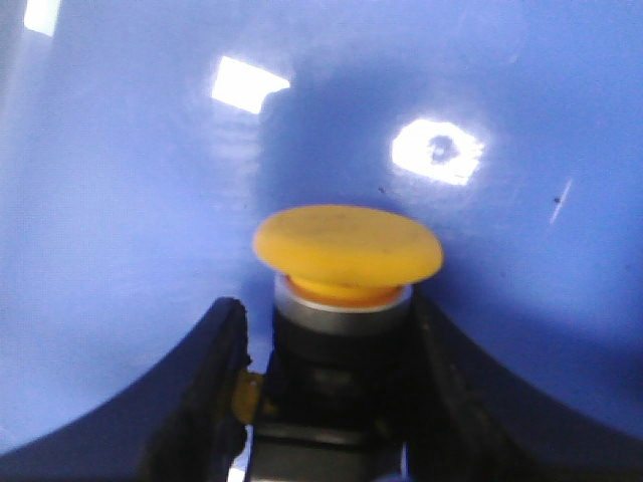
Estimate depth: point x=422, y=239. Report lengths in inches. 4.5 in
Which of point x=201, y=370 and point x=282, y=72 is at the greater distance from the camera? point x=282, y=72
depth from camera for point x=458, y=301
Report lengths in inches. 5.2 in
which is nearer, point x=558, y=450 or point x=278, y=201 point x=558, y=450
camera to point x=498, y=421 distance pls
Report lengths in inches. 2.7 in
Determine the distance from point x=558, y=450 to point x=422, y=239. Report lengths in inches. 2.3 in
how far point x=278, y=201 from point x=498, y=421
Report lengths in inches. 3.1 in
